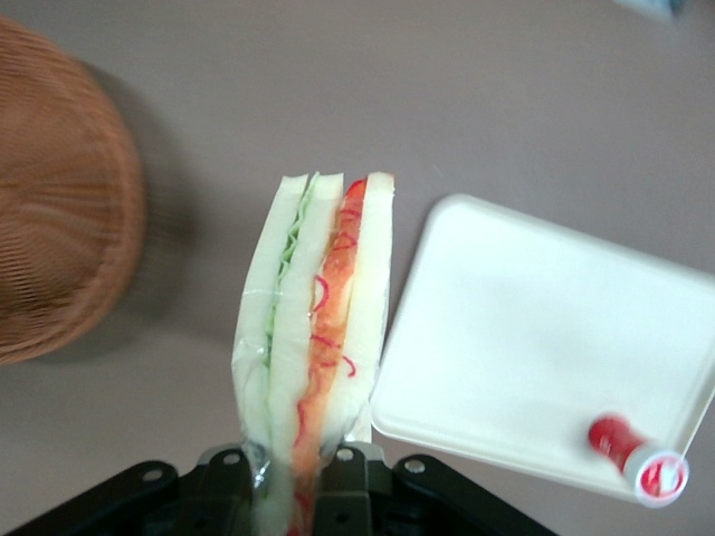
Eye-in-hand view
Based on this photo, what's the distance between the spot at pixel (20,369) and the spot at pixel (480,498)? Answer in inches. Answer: Estimated: 19.9 in.
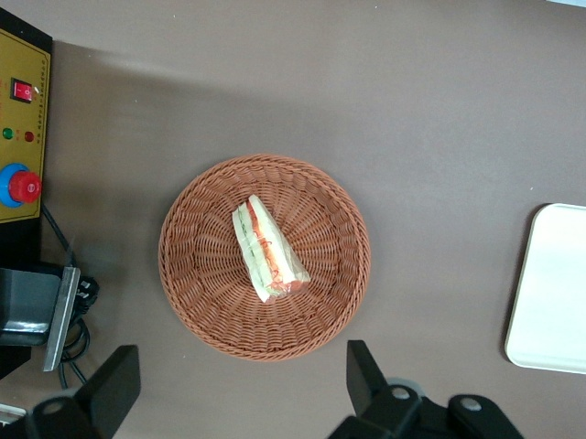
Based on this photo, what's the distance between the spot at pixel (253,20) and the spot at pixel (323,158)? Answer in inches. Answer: Estimated: 8.7 in.
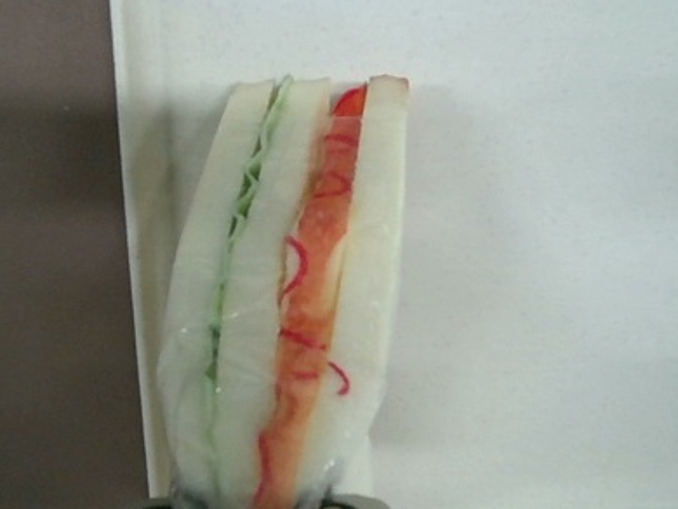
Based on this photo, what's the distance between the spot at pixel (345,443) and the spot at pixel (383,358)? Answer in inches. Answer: Estimated: 0.8 in.
